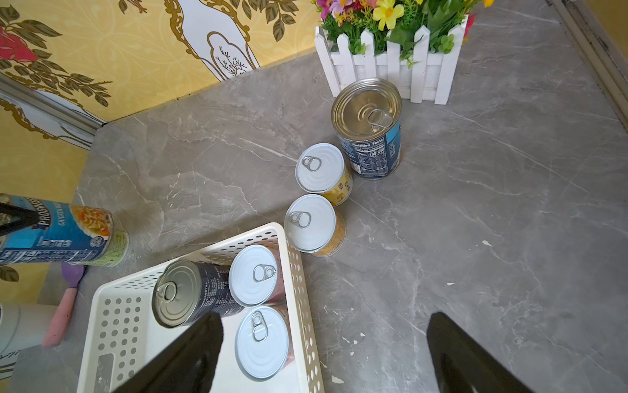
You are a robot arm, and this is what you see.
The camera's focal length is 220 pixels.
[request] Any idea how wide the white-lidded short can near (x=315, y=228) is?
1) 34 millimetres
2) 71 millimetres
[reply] 2)
